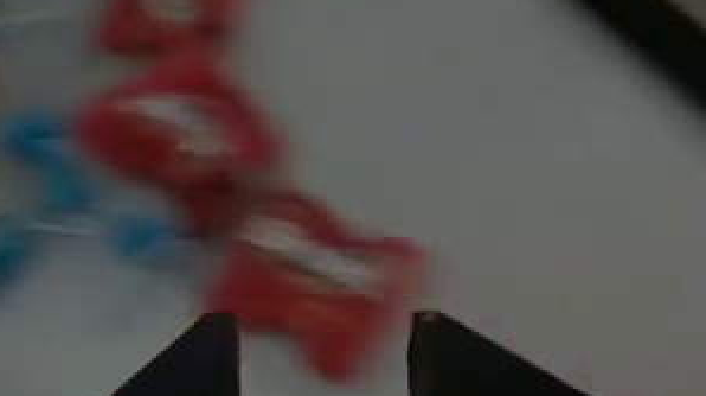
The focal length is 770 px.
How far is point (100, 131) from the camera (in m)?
0.351
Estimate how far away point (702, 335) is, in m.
0.289
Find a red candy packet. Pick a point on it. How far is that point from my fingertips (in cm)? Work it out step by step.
Where the fingertips would meet: at (332, 343), depth ≈ 10.9 cm
Red candy packet: at (174, 126), depth ≈ 33.3 cm
Forward = object depth - fingertip depth = 33.3 - 10.9 = 22.4 cm
Right of the fingertips ≈ -4.6 cm
Down from the fingertips ≈ -5.5 cm
Total distance = sqrt(forward^2 + right^2 + down^2) = sqrt(22.4^2 + (-4.6)^2 + (-5.5)^2) = 23.5 cm
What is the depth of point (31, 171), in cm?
35.6
